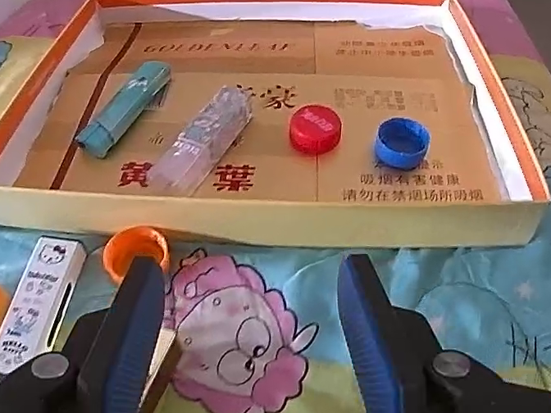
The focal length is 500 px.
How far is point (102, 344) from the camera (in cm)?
8.5
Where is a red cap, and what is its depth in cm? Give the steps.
Pixel: (311, 129)
Opposite edges: (289, 130), (341, 130)
Size in the image = 341 - 289 = 52 px
True size ≈ 3.0 cm
Distance = focal length × true size / size in the image = 500 × 3.0 / 52 = 28.8 cm
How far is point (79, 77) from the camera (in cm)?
34.7
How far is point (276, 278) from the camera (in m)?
0.221
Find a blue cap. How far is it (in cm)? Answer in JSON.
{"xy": [403, 140], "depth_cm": 28.2}
